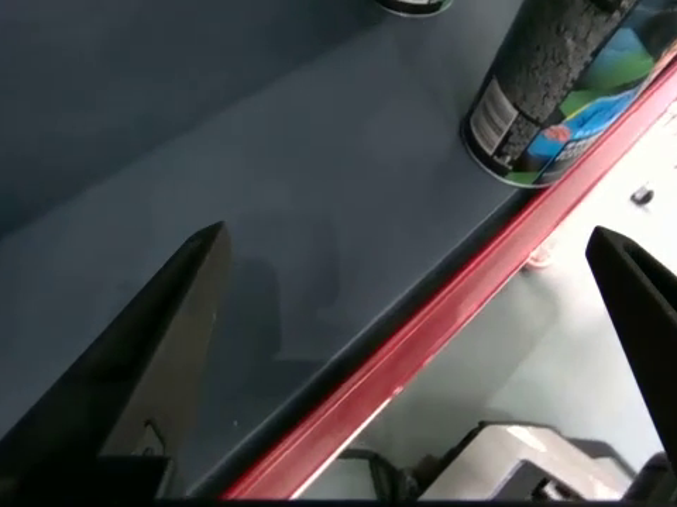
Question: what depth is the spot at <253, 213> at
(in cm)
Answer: 22.8

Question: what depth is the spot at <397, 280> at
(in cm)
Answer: 21.7

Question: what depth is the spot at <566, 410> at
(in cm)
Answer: 110.8

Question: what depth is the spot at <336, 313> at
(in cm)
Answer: 20.8

